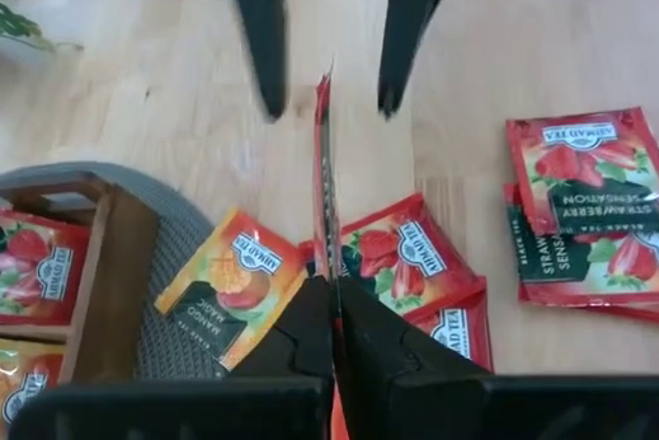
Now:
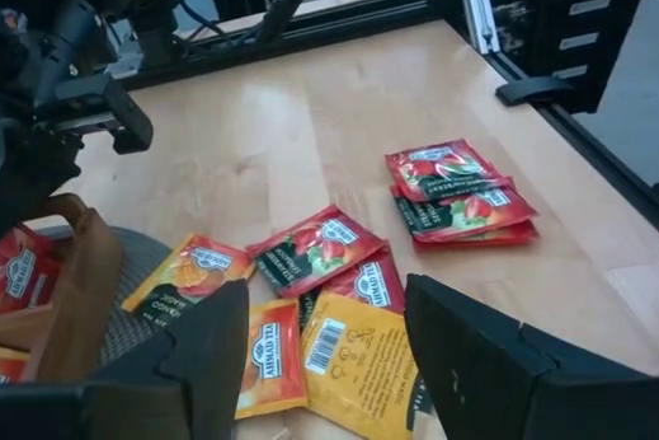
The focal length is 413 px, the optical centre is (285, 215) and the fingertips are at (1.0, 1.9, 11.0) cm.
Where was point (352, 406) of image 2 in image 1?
out of view
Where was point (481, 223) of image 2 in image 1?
[633, 287]
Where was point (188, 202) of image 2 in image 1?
[234, 153]
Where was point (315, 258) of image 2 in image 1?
[384, 290]
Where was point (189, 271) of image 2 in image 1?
[230, 270]
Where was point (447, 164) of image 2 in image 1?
[602, 162]
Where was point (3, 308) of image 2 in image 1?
[43, 315]
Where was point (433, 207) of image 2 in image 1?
[563, 243]
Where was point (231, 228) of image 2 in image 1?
[284, 205]
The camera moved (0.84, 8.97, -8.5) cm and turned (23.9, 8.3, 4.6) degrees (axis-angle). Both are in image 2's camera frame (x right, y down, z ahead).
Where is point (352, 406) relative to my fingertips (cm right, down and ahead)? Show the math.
In image 1: out of view, so can't triangulate
Estimated depth ≈ 20.4 cm
Right of the camera = (x − centre x) × depth / focal length = (352 − 285) × 20.4 / 413 = 3.3 cm
Down from the camera = (y − centre y) × depth / focal length = (406 − 215) × 20.4 / 413 = 9.4 cm
From the fingertips = (right, down, depth) − fingertips = (3.3, 9.4, 20.4) − (1.0, 1.9, 11.0) = (2.3, 7.5, 9.4) cm
Is that point where the fingertips would close? no
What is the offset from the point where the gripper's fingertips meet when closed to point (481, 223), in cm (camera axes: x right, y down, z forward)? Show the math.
In image 1: (633, 287)
Lens distortion: small
With the camera's turn undone = (633, 287) rotated by (-23.9, -8.3, -4.6) degrees = (595, 440)
Disparity in y = 440 − 223 = 217 px
Pixels from centre = 440 − 215 = 225 px
Depth = (focal length × move down − pixels from centre × move ahead) / disparity = (413 × 8.97 − 225 × (-8.5)) / 217 = (3704.61 − (-1912.5)) / 217 = 5617.11 / 217 = 25.9 cm
Right of the camera = (x − centre x) × depth / focal length = (481 − 285) × 25.9 / 413 = 12.3 cm
Down from the camera = (y − centre y) × depth / focal length = (223 − 215) × 25.9 / 413 = 0.5 cm
From the fingertips = (right, down, depth) − fingertips = (12.3, 0.5, 25.9) − (1.0, 1.9, 11.0) = (11.3, -1.4, 14.9) cm
Is that point where the fingertips would close? no
